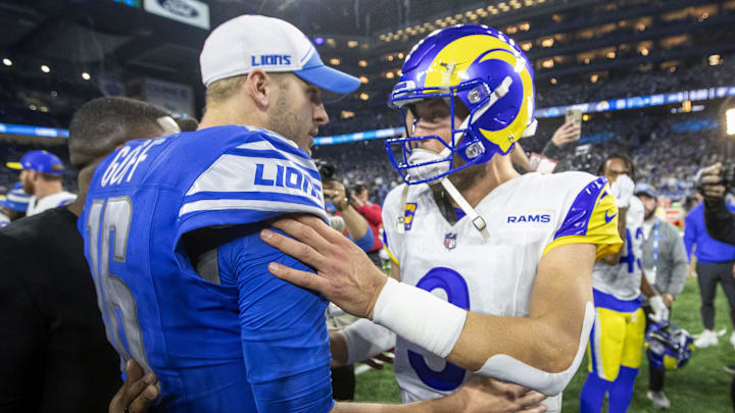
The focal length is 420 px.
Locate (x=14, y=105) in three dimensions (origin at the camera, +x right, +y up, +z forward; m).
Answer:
(-19.12, 5.48, 22.70)

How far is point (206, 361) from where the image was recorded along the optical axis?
103cm

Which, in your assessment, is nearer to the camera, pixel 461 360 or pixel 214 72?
pixel 461 360

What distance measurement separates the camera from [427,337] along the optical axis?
1.13 m

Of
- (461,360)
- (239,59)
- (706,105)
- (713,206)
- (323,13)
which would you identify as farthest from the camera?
(706,105)

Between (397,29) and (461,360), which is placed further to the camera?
(397,29)

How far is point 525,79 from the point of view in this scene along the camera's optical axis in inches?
63.5

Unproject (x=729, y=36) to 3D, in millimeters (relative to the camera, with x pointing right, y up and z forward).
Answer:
(25851, 12178, 29922)

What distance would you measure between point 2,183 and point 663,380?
3008 centimetres

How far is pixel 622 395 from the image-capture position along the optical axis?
3160 mm

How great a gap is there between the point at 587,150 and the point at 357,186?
13.2 feet

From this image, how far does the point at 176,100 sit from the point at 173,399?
29.0 m

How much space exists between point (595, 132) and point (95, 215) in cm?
3455

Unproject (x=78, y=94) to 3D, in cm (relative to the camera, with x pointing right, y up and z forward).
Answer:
(-1651, 640, 2389)

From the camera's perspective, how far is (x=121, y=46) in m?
22.5

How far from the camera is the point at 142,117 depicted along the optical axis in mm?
1945

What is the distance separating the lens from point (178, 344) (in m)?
1.02

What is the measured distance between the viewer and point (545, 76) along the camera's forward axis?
34344mm

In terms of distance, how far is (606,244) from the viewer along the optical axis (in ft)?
4.38

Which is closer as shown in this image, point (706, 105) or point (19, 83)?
point (19, 83)

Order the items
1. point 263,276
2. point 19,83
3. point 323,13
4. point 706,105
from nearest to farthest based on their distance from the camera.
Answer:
point 263,276, point 323,13, point 19,83, point 706,105

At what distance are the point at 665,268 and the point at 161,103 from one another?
26977 millimetres

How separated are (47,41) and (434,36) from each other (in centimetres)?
2634
